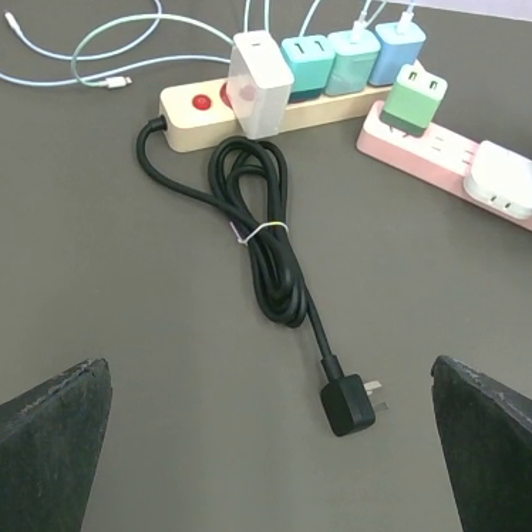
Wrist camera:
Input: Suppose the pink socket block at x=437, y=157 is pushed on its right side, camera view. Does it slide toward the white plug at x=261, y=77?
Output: yes
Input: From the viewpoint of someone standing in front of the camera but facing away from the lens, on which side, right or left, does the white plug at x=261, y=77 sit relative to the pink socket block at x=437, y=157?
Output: left
